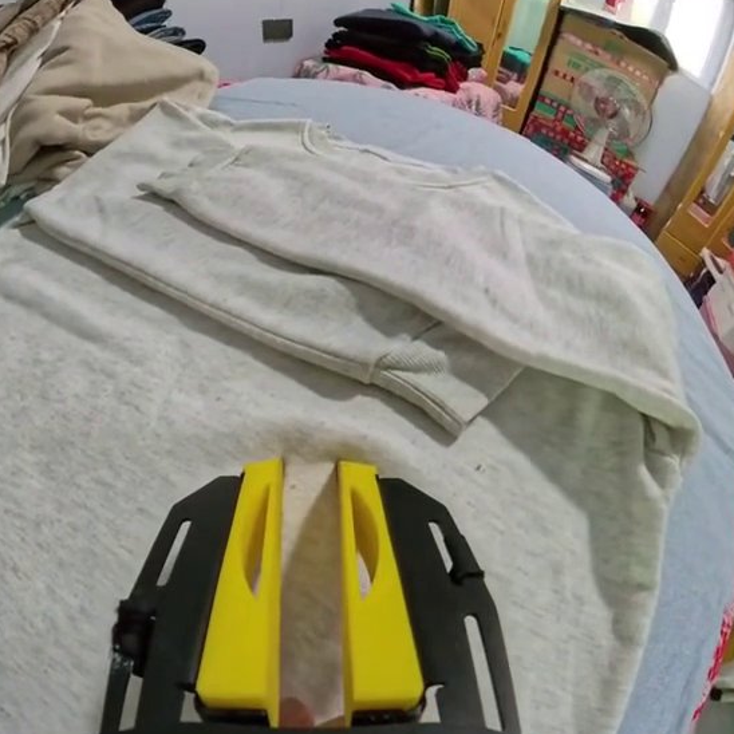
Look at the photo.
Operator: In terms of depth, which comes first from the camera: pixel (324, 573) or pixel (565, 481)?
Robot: pixel (324, 573)
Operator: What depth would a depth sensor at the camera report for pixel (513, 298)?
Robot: 11.9in
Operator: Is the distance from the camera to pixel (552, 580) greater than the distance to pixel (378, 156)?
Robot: no
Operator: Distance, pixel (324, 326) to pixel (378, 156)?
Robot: 15.0in
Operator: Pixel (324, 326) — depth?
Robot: 10.0in
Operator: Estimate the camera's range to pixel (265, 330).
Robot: 9.6in
